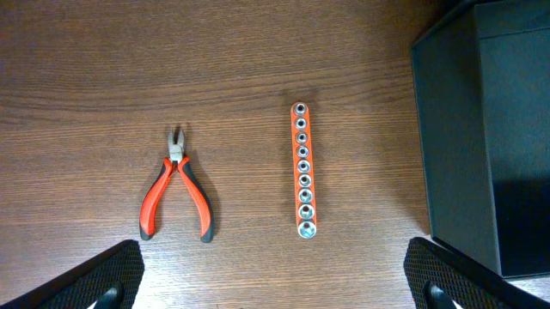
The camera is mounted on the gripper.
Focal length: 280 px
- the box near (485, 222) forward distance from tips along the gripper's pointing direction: 3.0 in.
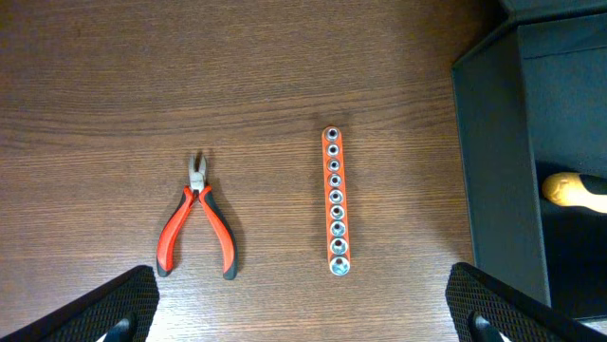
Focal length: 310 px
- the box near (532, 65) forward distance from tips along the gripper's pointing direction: 7.7 in.
